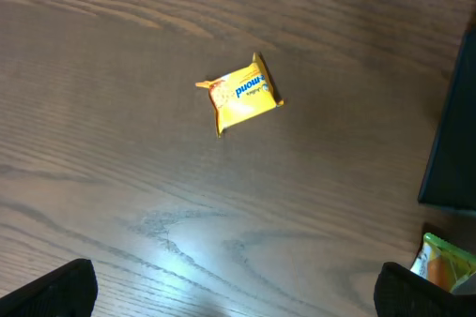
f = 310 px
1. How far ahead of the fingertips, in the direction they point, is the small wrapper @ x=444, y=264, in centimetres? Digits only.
14.0
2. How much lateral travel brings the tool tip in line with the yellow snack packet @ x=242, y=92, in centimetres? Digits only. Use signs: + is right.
+0.9
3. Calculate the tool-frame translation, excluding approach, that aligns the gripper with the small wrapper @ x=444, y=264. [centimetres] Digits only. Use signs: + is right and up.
(+19.4, -12.8)
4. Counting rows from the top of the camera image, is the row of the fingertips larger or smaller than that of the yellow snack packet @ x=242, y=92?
larger
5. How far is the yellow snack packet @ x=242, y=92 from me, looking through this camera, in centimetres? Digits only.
29.9
